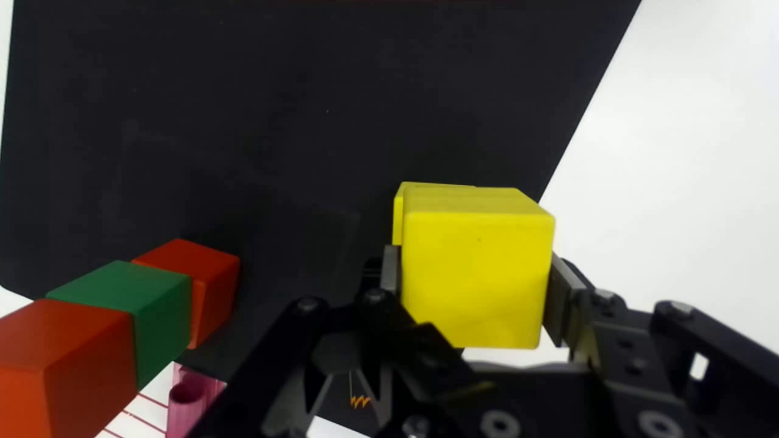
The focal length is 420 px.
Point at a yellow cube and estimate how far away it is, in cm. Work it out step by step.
Pixel: (478, 274)
Opposite edges: (400, 263), (548, 271)
Span in the image = √((548 − 400)² + (271 − 263)²) = 148 px
Real span ≈ 5.1 cm
Depth = focal length × real span / span in the image = 420 × 5.1 / 148 = 14.5 cm
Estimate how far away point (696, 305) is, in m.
0.273
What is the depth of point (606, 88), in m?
0.246
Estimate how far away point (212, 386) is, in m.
0.336
